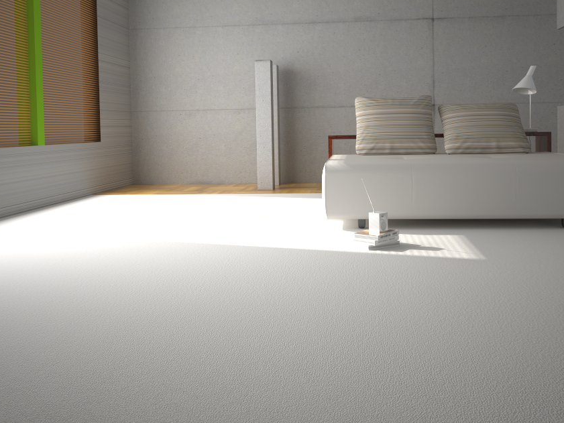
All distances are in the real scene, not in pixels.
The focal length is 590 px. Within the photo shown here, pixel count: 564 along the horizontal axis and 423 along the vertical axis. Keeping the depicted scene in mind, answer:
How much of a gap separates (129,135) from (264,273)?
603cm

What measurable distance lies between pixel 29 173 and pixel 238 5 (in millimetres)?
3939

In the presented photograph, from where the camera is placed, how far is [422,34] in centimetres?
812

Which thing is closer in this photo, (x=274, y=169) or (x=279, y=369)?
(x=279, y=369)

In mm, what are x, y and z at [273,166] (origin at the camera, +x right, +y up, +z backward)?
(-106, 595, -7832)

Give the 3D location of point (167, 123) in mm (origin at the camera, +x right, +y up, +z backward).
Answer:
(-1692, 1313, -8765)

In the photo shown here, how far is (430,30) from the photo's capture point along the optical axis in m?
8.10

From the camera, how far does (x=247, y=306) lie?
2.76m

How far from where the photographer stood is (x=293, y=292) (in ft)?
9.69

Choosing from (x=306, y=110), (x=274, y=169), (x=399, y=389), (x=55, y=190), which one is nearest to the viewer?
(x=399, y=389)

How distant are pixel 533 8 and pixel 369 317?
698 centimetres

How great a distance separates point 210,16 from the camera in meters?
8.46

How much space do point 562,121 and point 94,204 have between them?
5584mm

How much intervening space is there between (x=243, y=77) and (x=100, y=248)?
16.2 feet

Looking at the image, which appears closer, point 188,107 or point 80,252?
point 80,252

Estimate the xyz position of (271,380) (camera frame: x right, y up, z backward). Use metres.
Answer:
(-0.03, -0.53, -1.96)

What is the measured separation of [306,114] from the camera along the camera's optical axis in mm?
8488

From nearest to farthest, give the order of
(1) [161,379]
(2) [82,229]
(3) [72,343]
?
(1) [161,379]
(3) [72,343]
(2) [82,229]

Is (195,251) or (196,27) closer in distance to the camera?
(195,251)

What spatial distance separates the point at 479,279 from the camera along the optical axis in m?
3.10

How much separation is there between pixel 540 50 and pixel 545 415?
24.4 feet

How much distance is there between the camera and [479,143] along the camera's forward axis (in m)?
5.52

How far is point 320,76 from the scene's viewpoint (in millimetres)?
8386
